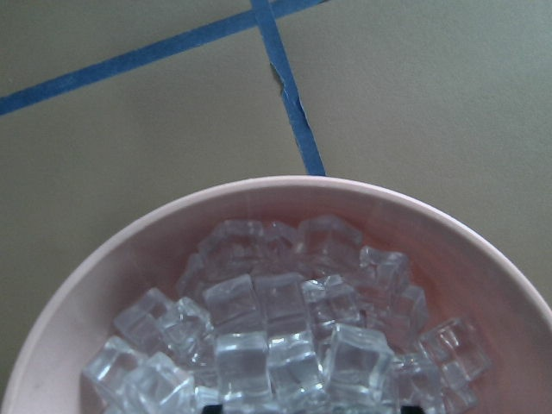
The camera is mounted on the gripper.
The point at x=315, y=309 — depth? 17.6 cm
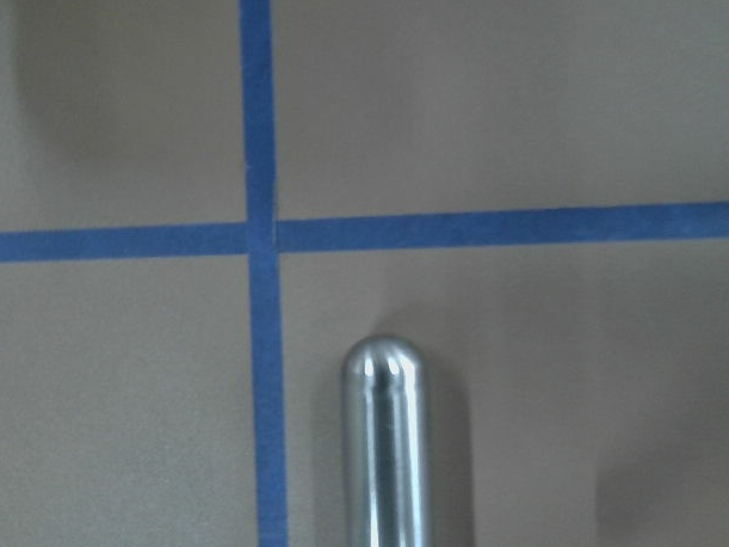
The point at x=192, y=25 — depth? 17.0 cm
